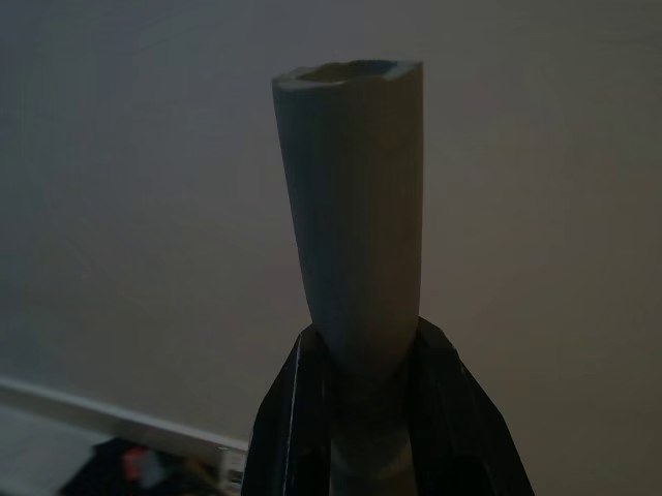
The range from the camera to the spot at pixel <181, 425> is 80.1cm.
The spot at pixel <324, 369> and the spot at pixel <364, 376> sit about 0.9cm from each other.
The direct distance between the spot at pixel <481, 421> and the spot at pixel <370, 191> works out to 4.2cm.
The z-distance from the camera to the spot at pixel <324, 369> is 7.9cm.
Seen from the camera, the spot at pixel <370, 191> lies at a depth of 6.5cm.
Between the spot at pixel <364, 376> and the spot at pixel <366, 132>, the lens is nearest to the spot at pixel <366, 132>.
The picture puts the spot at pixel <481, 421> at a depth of 6.9cm.
